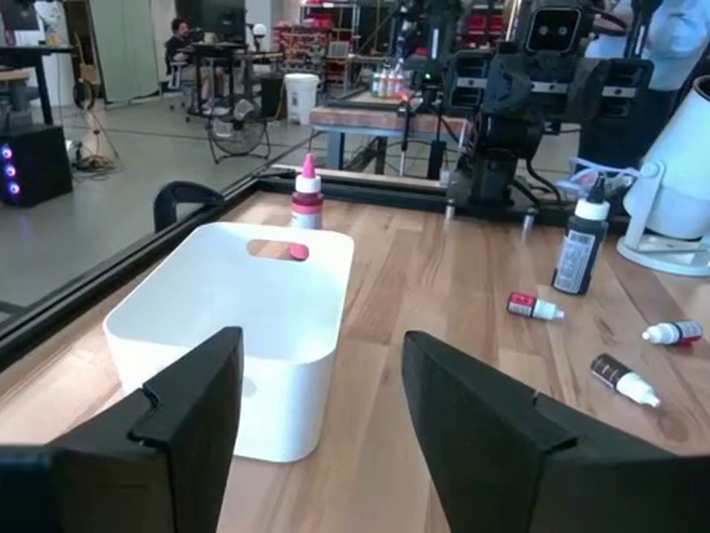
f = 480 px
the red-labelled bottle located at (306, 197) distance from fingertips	43 cm
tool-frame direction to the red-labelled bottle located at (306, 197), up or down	down
